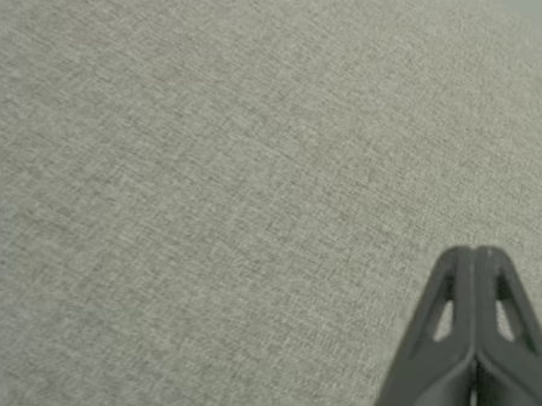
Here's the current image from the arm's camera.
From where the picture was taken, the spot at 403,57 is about 28.0 centimetres away.
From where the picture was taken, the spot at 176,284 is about 17.6 centimetres away.
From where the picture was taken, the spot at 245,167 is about 20.6 centimetres away.
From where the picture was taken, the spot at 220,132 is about 21.3 centimetres away.
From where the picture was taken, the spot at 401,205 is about 21.6 centimetres away.
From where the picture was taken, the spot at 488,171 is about 24.6 centimetres away.
